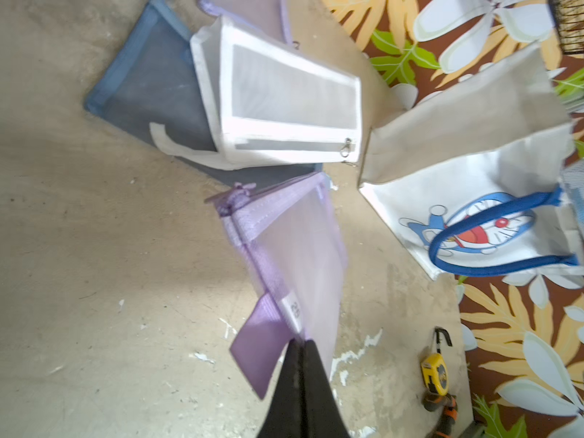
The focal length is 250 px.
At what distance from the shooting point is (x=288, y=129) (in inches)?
9.68

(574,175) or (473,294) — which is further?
(473,294)

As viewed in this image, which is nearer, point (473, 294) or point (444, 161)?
point (444, 161)

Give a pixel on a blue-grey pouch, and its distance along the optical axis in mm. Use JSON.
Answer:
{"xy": [142, 86], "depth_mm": 191}

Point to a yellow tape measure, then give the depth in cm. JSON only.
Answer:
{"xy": [434, 373], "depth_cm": 40.5}

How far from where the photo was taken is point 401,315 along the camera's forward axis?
1.336 ft

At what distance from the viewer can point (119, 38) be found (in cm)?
18.7

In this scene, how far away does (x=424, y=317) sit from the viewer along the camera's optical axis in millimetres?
469

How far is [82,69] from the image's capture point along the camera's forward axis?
16.7cm

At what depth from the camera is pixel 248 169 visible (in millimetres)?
244

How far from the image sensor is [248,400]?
0.204m

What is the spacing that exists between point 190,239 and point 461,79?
698 millimetres

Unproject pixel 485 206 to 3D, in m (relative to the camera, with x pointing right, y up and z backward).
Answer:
(0.274, 0.017, -0.335)

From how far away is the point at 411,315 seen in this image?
0.434 m

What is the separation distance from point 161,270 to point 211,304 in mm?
46

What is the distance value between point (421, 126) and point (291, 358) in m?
0.413

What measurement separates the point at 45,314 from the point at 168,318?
0.063m

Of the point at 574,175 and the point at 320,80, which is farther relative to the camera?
the point at 574,175

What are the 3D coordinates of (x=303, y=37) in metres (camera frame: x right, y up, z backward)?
(0.017, 0.250, -0.358)

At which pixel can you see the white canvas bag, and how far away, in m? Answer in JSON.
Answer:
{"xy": [445, 212], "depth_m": 0.366}
